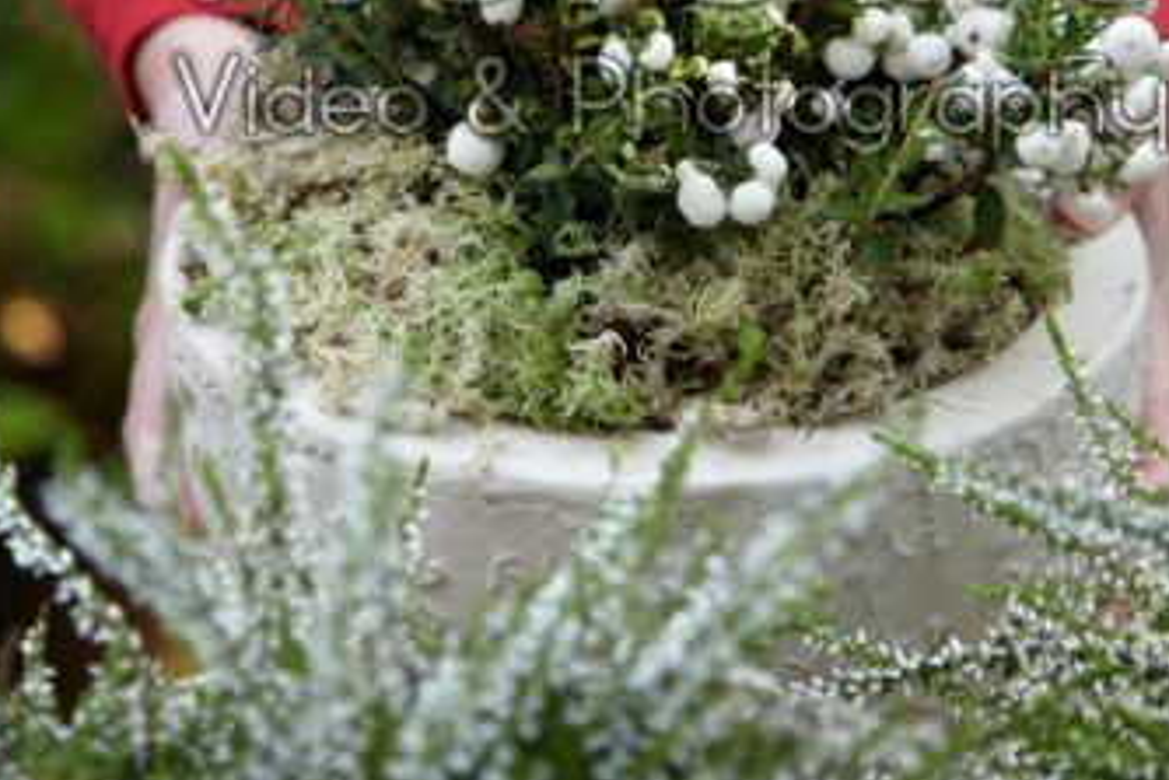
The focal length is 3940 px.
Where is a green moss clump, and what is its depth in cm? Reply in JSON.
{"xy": [617, 302], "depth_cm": 117.7}
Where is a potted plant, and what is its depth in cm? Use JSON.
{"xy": [687, 96], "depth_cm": 117.2}
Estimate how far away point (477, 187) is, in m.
1.213
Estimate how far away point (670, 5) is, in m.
1.173
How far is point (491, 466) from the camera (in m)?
1.157
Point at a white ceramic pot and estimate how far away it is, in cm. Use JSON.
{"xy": [736, 480], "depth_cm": 113.9}
